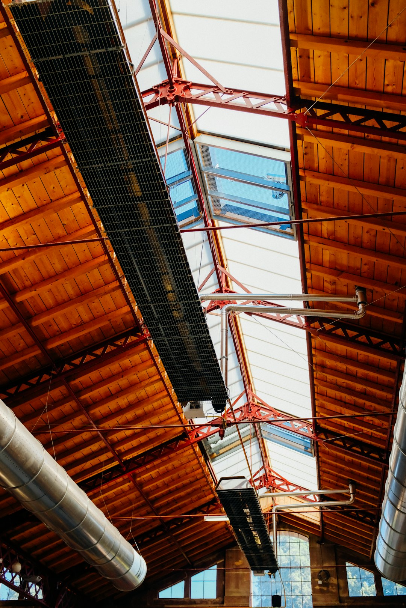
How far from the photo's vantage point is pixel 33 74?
978 centimetres

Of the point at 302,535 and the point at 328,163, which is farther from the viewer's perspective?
the point at 302,535

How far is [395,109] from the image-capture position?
9.12 metres

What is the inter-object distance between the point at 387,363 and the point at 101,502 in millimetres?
13753

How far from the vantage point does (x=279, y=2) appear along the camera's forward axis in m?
8.27

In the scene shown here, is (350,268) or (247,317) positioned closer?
(350,268)

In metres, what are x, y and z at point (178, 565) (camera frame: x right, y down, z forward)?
(-1.41, 14.95, 30.00)

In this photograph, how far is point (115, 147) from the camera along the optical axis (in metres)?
8.20

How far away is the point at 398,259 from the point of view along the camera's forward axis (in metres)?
12.1

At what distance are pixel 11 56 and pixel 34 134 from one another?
5.20 ft

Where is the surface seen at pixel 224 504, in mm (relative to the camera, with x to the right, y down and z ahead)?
(768, 7262, 18984)

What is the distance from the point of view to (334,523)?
90.6 ft

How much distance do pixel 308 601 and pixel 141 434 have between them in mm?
15787

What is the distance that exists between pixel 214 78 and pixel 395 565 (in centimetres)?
1585

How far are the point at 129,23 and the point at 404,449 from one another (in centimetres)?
1045

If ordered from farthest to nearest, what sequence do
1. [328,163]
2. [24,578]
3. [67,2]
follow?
[24,578], [328,163], [67,2]

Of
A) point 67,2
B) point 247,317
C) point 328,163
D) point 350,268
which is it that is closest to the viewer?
point 67,2

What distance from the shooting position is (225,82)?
11.1 metres

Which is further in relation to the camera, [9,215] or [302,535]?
[302,535]

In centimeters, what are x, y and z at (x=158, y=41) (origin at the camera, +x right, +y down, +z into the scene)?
(-91, -539, 1074)

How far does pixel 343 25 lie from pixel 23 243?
8355mm

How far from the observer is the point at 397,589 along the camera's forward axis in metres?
27.4

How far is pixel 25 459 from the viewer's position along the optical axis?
10875 mm
